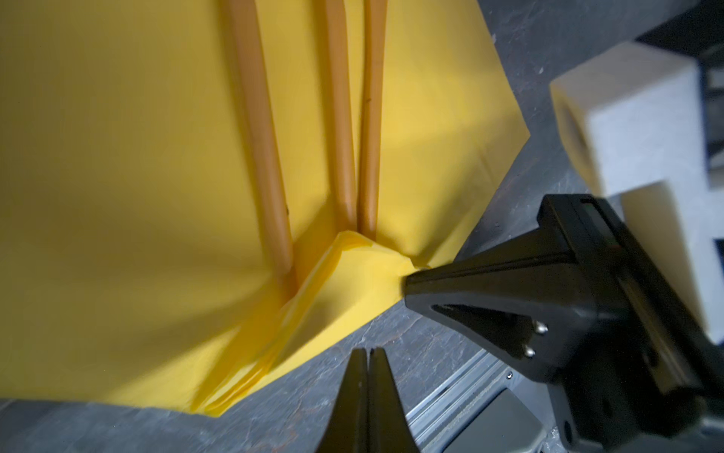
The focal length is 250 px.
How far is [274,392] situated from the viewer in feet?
0.410

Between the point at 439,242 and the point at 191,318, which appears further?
the point at 439,242

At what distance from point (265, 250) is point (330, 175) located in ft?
0.123

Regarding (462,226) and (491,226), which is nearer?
(462,226)

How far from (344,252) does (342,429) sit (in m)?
0.051

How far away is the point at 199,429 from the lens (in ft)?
0.358

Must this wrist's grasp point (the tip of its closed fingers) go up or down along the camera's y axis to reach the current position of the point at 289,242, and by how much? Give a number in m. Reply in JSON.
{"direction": "up", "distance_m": 0.042}

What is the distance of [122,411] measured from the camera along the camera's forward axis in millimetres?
91

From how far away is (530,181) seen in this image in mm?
193

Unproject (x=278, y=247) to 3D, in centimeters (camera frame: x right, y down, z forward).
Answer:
(-3.4, 1.0, 9.7)

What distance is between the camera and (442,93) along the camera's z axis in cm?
12.1

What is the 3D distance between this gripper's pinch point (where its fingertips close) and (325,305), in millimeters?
26

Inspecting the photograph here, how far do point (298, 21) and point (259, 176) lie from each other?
4.8 cm

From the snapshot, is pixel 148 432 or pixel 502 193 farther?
pixel 502 193

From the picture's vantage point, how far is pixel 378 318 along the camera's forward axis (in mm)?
148

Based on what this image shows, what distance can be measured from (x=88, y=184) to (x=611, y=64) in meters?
0.143

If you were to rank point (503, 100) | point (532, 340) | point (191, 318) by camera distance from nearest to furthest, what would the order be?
point (191, 318) < point (532, 340) < point (503, 100)

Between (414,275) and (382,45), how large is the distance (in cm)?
10.3

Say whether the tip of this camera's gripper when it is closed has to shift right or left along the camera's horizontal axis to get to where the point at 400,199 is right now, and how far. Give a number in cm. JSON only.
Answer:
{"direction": "right", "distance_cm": 1.8}

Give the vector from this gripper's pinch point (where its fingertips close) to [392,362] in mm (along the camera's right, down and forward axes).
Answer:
(18, 39, 75)

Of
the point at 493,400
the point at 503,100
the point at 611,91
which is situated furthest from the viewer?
the point at 493,400

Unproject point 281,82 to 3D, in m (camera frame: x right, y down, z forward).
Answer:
(-0.028, -0.042, 0.083)

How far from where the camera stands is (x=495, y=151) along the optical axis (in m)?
0.157

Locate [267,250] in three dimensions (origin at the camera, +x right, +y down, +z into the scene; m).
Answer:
(-0.039, 0.011, 0.099)

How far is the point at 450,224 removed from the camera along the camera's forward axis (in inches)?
6.08

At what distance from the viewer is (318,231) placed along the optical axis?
0.107 meters

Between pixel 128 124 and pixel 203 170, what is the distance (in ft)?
0.065
